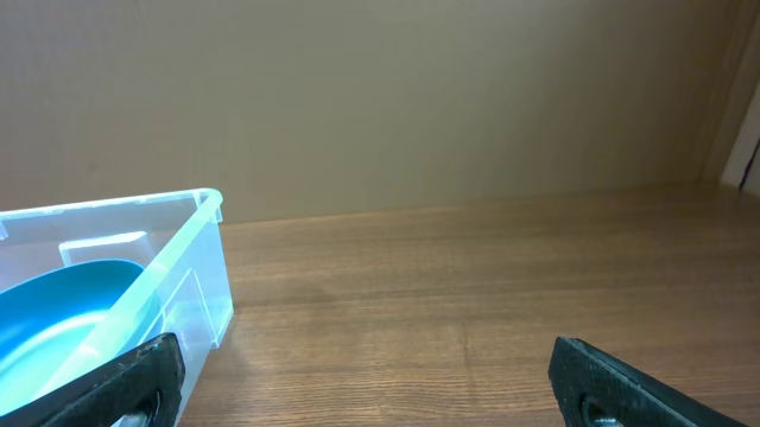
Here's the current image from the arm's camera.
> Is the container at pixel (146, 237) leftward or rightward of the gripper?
Left!
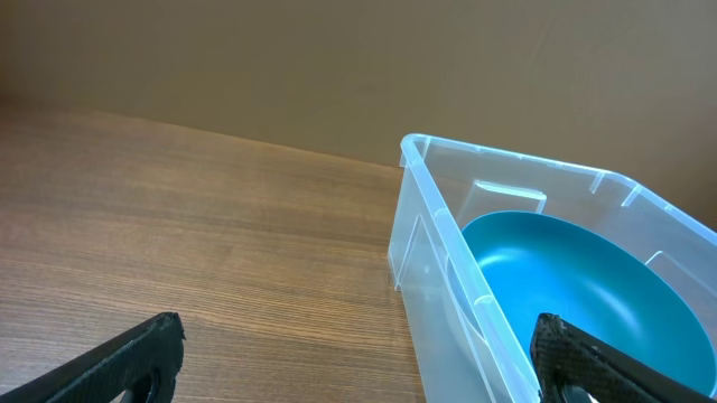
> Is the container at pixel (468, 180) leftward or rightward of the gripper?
Right!
